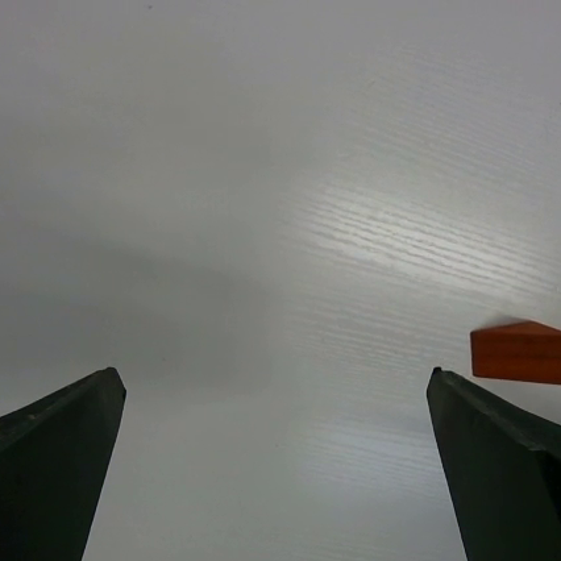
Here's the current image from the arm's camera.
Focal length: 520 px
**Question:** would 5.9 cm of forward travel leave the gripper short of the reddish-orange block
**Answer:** yes

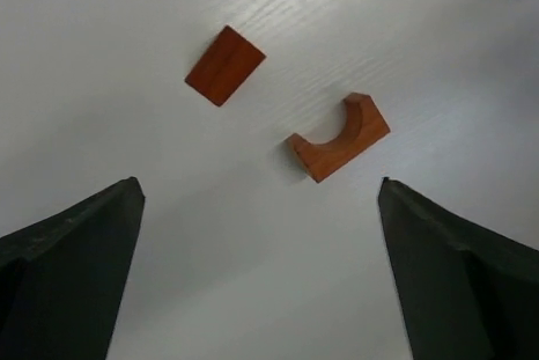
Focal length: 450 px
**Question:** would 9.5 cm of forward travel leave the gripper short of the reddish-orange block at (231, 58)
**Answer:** yes

